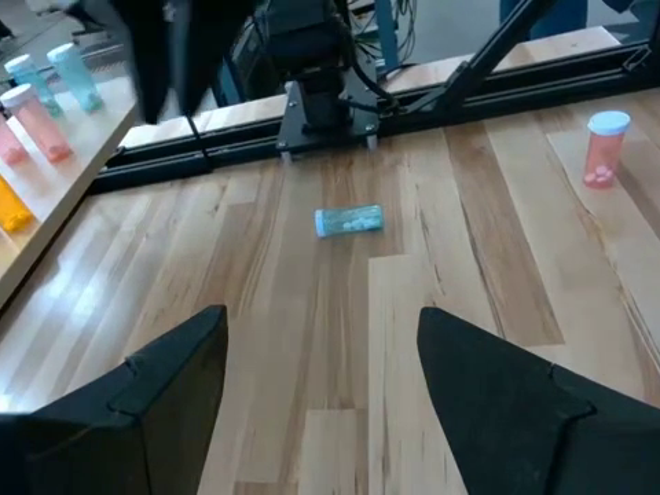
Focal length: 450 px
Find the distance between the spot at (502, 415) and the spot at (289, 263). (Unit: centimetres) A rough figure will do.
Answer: About 37 centimetres.
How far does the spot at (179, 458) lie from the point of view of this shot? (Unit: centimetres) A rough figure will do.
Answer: About 7 centimetres.
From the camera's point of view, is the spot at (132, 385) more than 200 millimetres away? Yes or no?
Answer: No.
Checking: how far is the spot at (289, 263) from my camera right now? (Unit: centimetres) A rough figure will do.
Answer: About 44 centimetres.
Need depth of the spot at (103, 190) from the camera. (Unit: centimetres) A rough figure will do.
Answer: About 64 centimetres.
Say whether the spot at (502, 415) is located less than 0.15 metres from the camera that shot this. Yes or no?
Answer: Yes.
